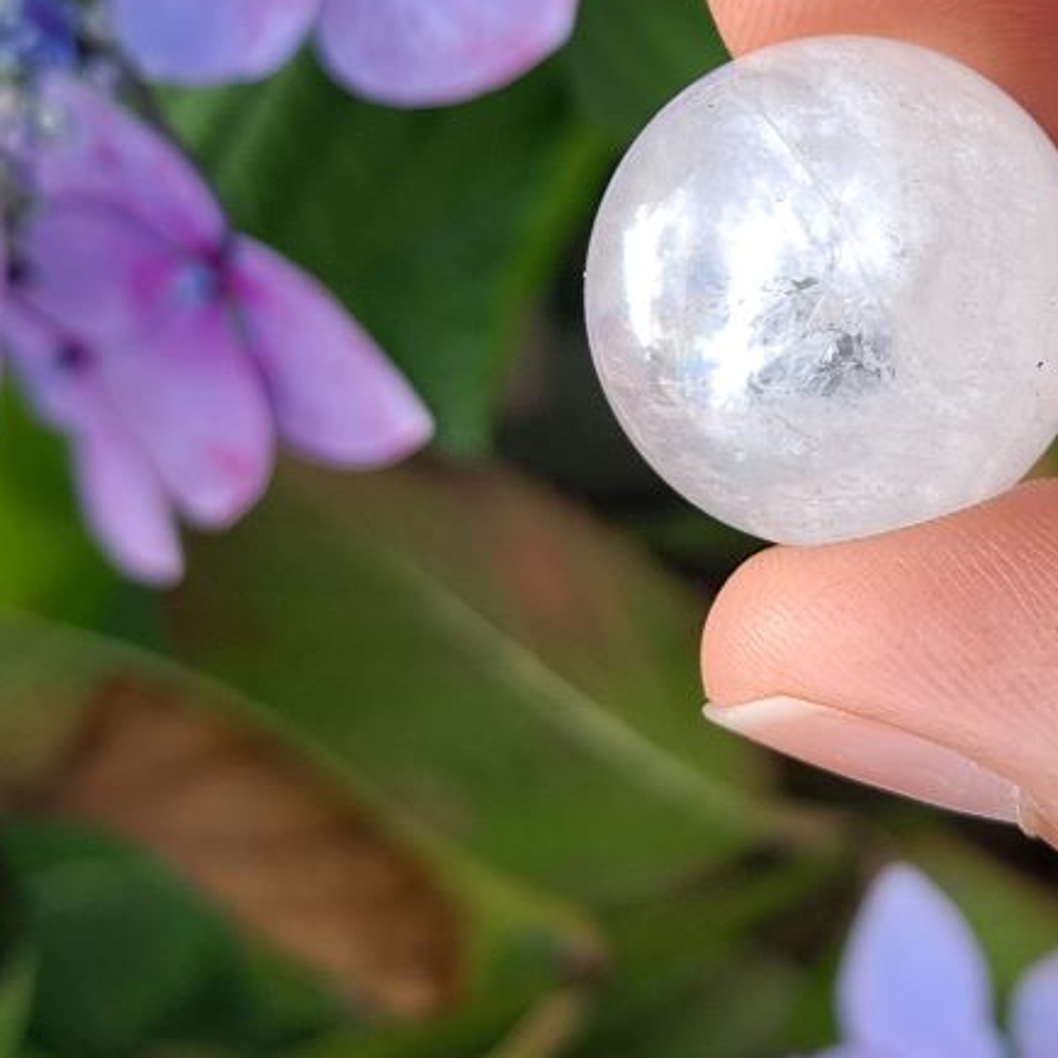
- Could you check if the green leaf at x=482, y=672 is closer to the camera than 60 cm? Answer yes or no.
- yes
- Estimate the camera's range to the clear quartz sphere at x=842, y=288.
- 17.1 cm
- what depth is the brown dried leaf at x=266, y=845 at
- 25.4 cm
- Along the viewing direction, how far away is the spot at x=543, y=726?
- 27.4 cm
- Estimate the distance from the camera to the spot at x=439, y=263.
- 24.7 cm
